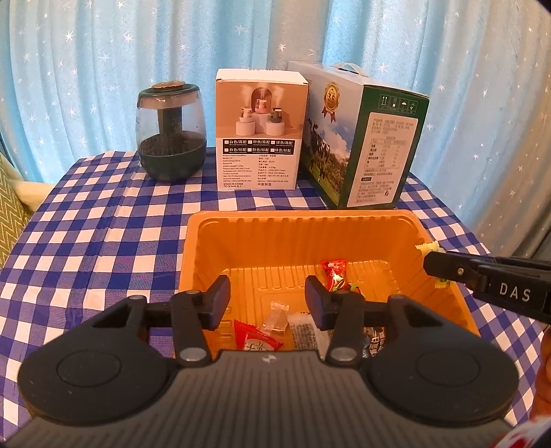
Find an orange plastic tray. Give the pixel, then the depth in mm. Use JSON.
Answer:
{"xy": [303, 238], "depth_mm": 289}

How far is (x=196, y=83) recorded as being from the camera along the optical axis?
1.951ft

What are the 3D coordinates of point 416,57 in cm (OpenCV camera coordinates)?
(37.0, -40.2, 47.2)

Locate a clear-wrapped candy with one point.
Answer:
[277, 315]

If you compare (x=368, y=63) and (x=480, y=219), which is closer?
(x=368, y=63)

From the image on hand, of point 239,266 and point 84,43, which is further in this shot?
point 84,43

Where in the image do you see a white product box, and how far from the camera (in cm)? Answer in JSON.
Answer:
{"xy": [258, 129], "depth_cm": 37.1}

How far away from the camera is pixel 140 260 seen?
29.5cm

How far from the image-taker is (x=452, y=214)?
0.421 metres

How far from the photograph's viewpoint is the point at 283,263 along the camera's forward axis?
30.4cm

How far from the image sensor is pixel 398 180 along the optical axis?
0.379m

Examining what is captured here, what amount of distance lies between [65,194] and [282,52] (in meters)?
0.536

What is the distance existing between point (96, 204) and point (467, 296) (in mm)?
609

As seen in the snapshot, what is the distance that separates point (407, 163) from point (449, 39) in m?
0.502

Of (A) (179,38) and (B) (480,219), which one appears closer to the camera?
(A) (179,38)

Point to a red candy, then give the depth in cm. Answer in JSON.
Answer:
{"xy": [336, 272], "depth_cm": 28.4}

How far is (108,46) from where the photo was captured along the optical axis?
510 mm

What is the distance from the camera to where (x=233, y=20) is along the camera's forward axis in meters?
0.529

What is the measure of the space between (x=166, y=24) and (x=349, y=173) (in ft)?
1.930

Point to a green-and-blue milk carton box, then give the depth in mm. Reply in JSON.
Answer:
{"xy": [362, 138], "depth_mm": 314}

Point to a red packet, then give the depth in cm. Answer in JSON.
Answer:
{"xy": [257, 339], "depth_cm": 20.8}

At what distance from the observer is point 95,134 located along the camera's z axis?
703 millimetres

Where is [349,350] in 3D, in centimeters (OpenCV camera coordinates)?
(2.2, 3.6, 6.0)
